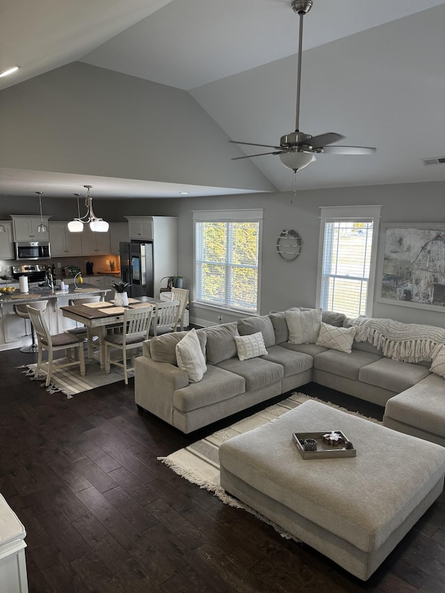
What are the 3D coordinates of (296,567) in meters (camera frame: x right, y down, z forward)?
(0.47, 1.71, 2.55)

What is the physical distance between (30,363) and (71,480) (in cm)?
316

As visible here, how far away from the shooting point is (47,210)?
889 cm

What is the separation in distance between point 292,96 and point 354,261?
243 cm

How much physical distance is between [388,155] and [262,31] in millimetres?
2113

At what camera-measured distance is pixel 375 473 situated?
2682 millimetres

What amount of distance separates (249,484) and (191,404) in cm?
111

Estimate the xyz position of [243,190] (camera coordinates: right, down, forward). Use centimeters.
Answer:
(31, -162, 617)

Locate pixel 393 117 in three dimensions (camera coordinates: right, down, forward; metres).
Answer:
(1.72, -1.80, 4.08)

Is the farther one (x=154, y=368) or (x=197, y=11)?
(x=154, y=368)

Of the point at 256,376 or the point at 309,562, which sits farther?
the point at 256,376

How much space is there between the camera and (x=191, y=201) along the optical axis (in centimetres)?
819

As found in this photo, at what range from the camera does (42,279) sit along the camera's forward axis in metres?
8.59

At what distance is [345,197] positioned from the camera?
5.73 meters

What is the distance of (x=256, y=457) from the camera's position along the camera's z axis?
289 centimetres

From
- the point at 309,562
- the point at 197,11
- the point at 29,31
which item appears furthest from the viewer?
the point at 197,11

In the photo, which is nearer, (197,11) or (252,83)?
(197,11)

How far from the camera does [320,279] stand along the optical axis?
20.1ft

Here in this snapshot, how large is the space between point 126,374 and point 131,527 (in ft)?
9.06

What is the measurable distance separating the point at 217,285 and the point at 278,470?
545 centimetres

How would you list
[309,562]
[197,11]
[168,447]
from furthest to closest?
[168,447] > [197,11] > [309,562]

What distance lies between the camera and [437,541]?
278 cm

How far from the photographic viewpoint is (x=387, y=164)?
4.86 meters
